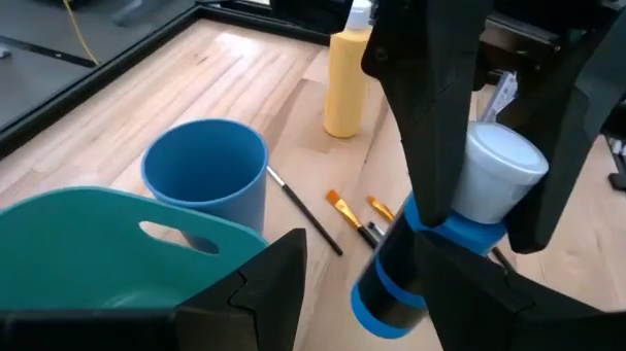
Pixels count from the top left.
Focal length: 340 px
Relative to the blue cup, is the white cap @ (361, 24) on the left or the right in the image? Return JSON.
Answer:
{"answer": "right"}
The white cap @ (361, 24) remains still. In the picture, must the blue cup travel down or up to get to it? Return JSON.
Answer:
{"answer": "up"}
